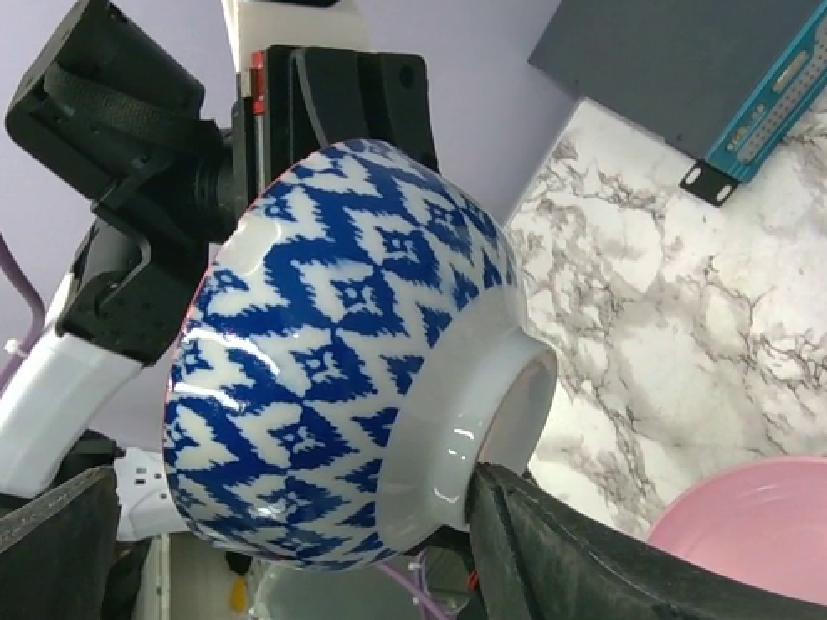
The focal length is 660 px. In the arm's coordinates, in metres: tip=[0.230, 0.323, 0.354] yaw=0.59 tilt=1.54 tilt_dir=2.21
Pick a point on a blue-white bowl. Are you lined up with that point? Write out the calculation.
Blue-white bowl: pixel (355, 357)
Where the gripper would land if lowered straight down: (295, 478)
Gap right in the picture ~ 0.037 m
Gap up in the picture ~ 0.007 m
Picture right, in the arm's axes = (cos(yaw), sin(yaw)) = (cos(0.59), sin(0.59)) = (0.831, 0.556)
Picture up, in the arm's axes = (-sin(yaw), cos(yaw)) = (-0.556, 0.831)
Move = gap right * picture right + gap up * picture up = 0.037 * (0.831, 0.556) + 0.007 * (-0.556, 0.831) = (0.027, 0.026) m
New position = tip + move = (0.230, 0.323) + (0.027, 0.026) = (0.257, 0.349) m
Length of the move = sqrt(0.027**2 + 0.026**2) = 0.037 m
Lined up (within 0.02 m)? 0.037 >= 0.02, so no
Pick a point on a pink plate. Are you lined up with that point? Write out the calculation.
Pink plate: pixel (769, 525)
Where the gripper would land if lowered straight down: (295, 478)
Gap right in the picture ~ -0.045 m (as if seen from straight overhead; perspective puts the point's pixel right of the landing spot)
Gap up in the picture ~ 0.069 m (as if seen from straight overhead; perspective puts the point's pixel below the landing spot)
Picture right, in the arm's axes = (cos(yaw), sin(yaw)) = (cos(0.59), sin(0.59)) = (0.831, 0.556)
Picture up, in the arm's axes = (-sin(yaw), cos(yaw)) = (-0.556, 0.831)
Move = gap right * picture right + gap up * picture up = -0.045 * (0.831, 0.556) + 0.069 * (-0.556, 0.831) = (-0.076, 0.032) m
New position = tip + move = (0.230, 0.323) + (-0.076, 0.032) = (0.154, 0.355) m
Length of the move = sqrt((-0.076)**2 + 0.032**2) = 0.082 m
Lined up (within 0.02 m)? 0.082 >= 0.02, so no
